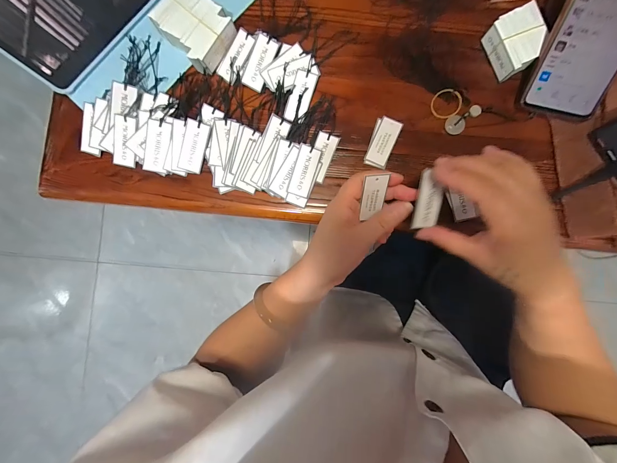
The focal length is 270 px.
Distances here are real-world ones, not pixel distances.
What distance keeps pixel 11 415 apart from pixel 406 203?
183.8cm

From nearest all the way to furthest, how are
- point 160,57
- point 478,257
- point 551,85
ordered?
point 478,257
point 551,85
point 160,57

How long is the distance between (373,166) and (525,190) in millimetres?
148

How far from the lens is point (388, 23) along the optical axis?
13.11 inches

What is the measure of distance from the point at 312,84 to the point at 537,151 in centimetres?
27.6

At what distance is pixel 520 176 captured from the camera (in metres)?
0.228

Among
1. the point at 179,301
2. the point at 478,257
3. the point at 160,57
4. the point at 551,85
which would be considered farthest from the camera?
the point at 179,301

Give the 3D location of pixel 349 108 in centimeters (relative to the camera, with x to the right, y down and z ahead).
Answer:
(4.9, -14.9, 33.2)

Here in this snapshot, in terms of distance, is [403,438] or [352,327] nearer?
[403,438]

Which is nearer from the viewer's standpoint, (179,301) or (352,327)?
(352,327)

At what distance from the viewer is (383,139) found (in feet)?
1.061

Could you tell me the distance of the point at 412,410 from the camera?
197 mm

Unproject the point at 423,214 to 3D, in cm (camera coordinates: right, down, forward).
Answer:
(11.1, -1.7, 26.4)

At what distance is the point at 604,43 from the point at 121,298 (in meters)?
1.375

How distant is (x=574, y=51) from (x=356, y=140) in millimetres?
237

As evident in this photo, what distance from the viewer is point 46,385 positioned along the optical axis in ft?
3.807

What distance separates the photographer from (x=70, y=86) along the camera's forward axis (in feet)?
1.119

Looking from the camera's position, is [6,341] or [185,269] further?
[6,341]

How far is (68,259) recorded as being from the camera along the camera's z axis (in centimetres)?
118.5

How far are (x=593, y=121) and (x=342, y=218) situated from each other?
0.318 metres

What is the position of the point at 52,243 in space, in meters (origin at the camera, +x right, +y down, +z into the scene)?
(-1.110, 0.053, 1.190)

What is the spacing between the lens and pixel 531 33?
0.995 ft

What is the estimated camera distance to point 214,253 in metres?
1.025
